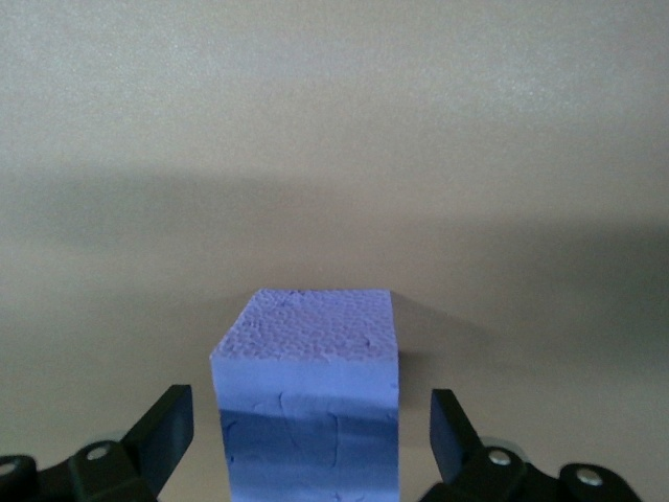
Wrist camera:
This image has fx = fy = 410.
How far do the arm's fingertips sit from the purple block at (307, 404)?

Something like 4.5 centimetres.

